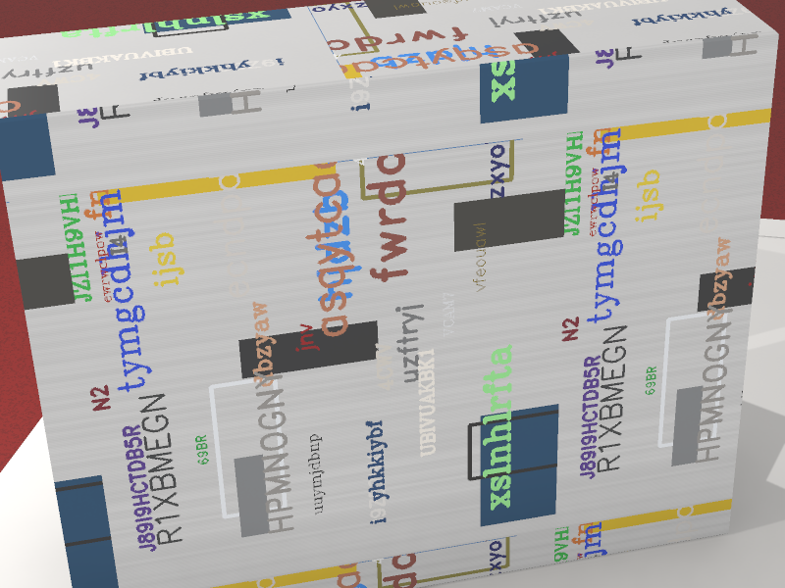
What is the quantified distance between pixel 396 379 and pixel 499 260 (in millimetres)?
44

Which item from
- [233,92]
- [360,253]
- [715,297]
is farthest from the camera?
[715,297]

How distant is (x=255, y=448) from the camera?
1.401 feet

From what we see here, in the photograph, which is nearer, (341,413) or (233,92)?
(233,92)

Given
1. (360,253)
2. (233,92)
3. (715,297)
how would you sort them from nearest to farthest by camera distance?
1. (233,92)
2. (360,253)
3. (715,297)

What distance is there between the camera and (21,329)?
1272 millimetres

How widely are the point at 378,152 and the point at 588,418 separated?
0.110 metres

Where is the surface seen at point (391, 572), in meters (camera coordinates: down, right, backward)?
(0.083, 0.000, -0.460)

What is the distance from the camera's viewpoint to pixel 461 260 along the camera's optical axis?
0.413 metres

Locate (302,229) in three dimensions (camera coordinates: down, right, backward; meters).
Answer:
(-0.017, -0.023, -0.397)

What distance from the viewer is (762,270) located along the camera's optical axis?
2.059 ft

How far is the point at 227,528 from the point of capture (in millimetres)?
438

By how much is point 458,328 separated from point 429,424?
0.104ft

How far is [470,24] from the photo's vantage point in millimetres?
411

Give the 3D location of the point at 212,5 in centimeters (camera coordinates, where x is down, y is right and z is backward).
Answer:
(-36.4, -22.7, -194.9)

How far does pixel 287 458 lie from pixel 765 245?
29.2cm

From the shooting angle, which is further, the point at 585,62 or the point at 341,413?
the point at 341,413

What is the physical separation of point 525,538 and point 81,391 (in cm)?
14.3

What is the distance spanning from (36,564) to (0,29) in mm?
1517

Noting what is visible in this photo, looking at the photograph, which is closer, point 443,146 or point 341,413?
point 443,146

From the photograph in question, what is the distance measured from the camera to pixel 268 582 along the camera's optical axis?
0.451 metres

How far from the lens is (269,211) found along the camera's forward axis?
0.393 metres

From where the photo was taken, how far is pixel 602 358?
43.9 centimetres
